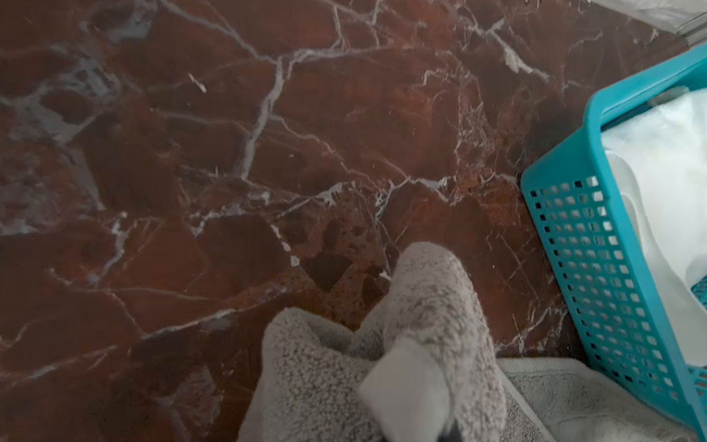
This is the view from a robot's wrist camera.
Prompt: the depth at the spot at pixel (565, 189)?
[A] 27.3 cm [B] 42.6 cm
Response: [A]

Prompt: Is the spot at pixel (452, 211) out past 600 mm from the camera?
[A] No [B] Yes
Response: [A]

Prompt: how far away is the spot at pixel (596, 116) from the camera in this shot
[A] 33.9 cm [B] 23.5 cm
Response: [B]

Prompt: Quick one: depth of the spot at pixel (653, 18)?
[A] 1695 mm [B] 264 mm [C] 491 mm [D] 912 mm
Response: [C]

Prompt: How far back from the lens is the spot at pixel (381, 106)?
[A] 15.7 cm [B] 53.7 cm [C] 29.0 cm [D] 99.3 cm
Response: [C]

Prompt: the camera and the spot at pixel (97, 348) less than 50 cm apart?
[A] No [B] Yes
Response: [B]

